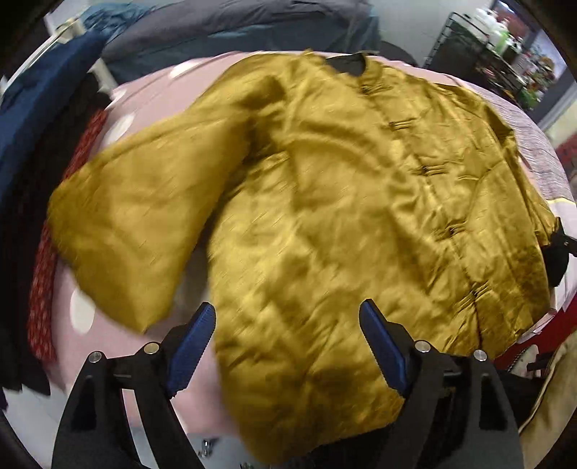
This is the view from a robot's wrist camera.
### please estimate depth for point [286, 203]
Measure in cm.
22.7 cm

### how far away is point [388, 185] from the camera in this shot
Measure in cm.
24.2 cm

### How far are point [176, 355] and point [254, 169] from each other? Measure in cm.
21.4 cm

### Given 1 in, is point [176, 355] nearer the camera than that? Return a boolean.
false

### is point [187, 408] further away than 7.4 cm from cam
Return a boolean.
true

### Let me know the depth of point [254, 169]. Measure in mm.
240 mm

